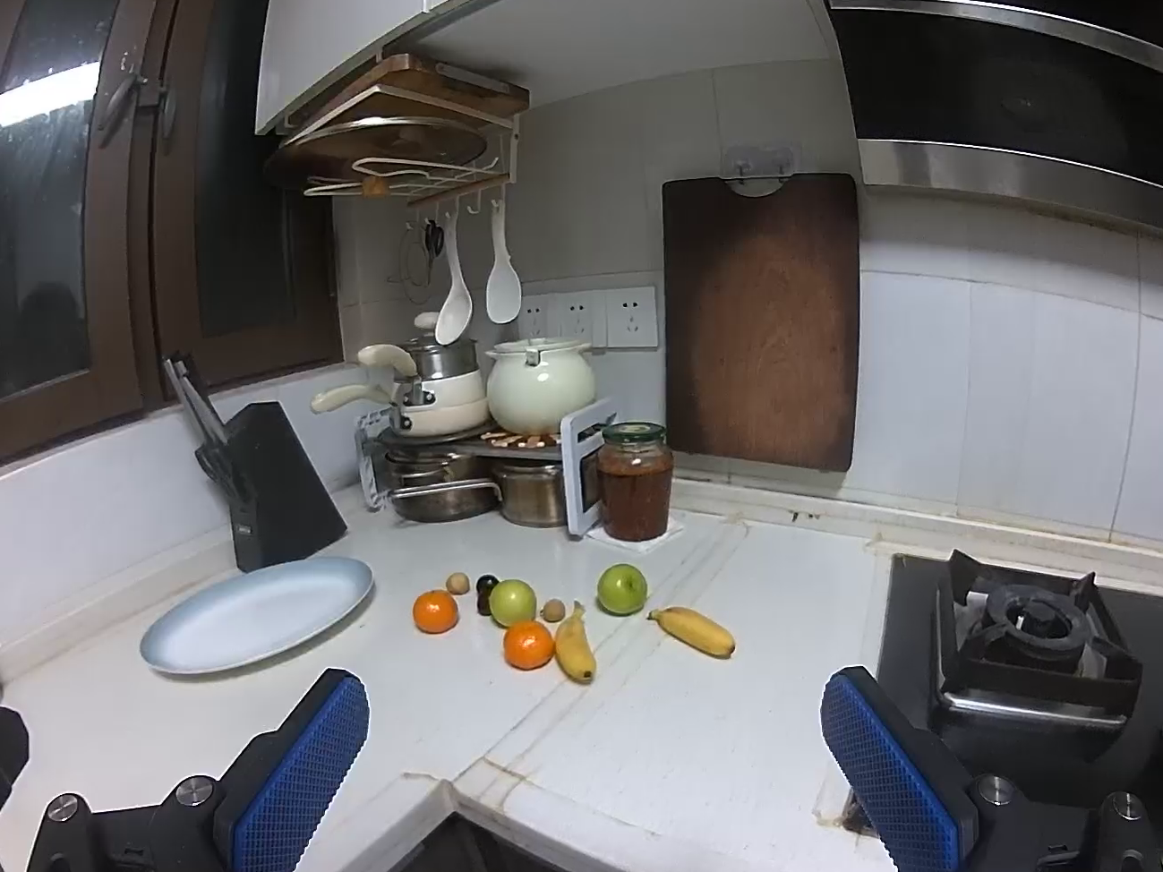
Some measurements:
How long do you think the jar near (632, 462) is (meters)? Format: JSON
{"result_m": 0.155}
Can you estimate how wide the jar near (632, 462) actually is (meters)? Format: JSON
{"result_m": 0.092}
What is the distance between the camera and the jar near (632, 462) (meters)? Format: JSON
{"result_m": 0.693}
How long would a straight line from the jar near (632, 462) to the stove near (1050, 679) be (meters)? Format: JSON
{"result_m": 0.531}
